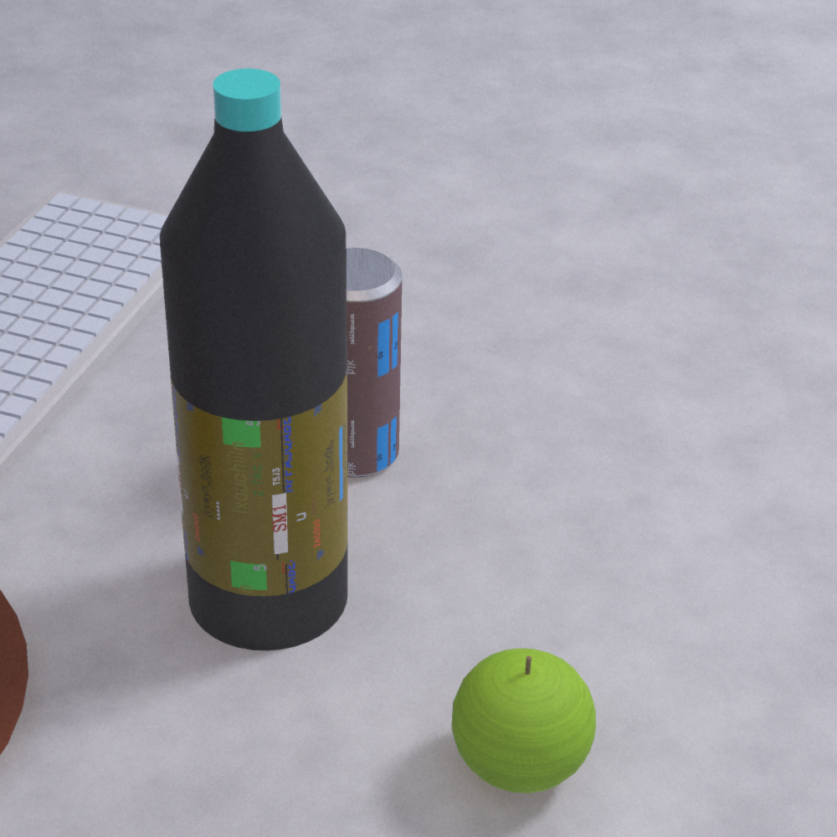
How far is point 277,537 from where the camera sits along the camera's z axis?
0.885m

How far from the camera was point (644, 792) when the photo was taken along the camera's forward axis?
2.823 ft

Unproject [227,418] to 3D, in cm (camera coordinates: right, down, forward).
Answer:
(-9.2, 0.0, 83.9)

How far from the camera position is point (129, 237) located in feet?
4.046

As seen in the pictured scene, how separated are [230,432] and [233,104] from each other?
0.537 feet

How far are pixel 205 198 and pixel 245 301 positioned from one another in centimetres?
5.0

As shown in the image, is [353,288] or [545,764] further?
[353,288]

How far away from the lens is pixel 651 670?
92.6 cm

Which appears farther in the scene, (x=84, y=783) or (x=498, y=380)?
(x=498, y=380)

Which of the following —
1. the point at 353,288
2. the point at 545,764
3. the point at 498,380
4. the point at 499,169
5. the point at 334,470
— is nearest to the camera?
the point at 545,764

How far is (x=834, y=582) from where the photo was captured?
0.985 meters

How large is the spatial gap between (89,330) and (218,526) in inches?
11.69

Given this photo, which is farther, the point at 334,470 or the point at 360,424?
the point at 360,424

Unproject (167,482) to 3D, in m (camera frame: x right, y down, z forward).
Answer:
(-0.150, 0.038, 1.042)

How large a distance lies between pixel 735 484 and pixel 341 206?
403mm

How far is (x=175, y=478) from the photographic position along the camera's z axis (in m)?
1.045

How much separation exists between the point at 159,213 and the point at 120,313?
0.422 feet

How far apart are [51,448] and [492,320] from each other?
0.311 meters

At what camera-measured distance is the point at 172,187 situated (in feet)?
4.319

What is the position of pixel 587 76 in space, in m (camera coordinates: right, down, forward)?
(0.144, -0.290, 1.479)

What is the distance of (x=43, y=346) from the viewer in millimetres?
1120

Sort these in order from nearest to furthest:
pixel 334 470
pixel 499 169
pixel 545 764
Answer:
pixel 545 764
pixel 334 470
pixel 499 169

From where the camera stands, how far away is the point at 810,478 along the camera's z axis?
3.470 feet
